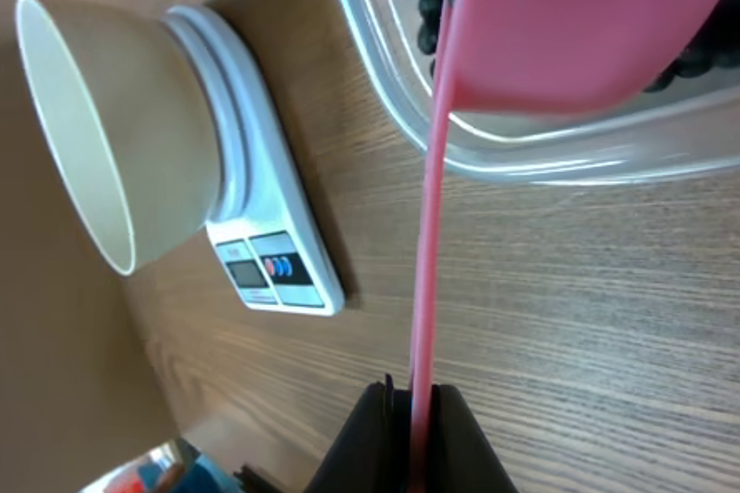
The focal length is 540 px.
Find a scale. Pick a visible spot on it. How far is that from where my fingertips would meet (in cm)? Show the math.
Where the fingertips would meet: pixel (413, 412), depth ≈ 9.5 cm
Scale: pixel (262, 232), depth ≈ 36.0 cm
Ahead = object depth - fingertip depth = 36.0 - 9.5 = 26.5 cm
Right of the fingertips ≈ -10.1 cm
Down from the fingertips ≈ -2.3 cm
Total distance = sqrt(ahead^2 + right^2 + down^2) = sqrt(26.5^2 + (-10.1)^2 + (-2.3)^2) = 28.5 cm
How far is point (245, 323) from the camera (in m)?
0.518
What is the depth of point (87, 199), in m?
0.386
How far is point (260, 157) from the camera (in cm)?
32.2
